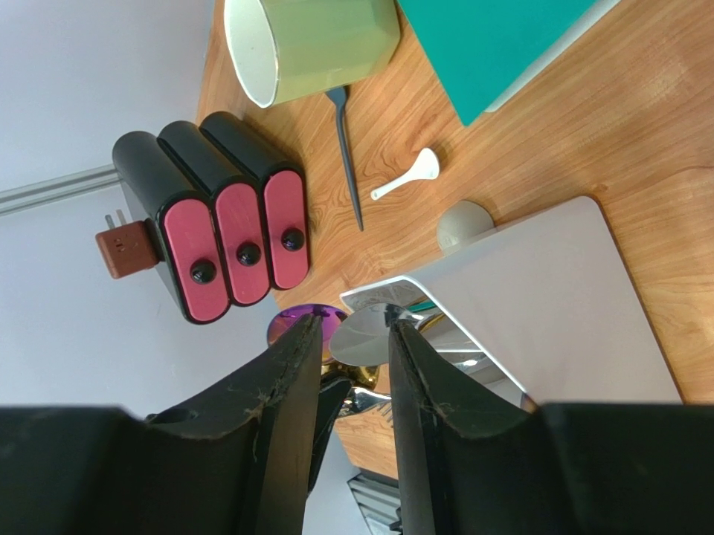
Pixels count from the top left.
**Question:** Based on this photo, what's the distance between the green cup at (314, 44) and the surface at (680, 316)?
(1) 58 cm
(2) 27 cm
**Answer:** (2) 27 cm

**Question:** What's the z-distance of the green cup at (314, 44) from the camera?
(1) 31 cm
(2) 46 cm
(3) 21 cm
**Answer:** (1) 31 cm

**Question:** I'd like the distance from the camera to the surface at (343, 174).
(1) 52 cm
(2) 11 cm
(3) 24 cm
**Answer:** (1) 52 cm

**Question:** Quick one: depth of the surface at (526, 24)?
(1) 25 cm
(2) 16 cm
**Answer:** (1) 25 cm

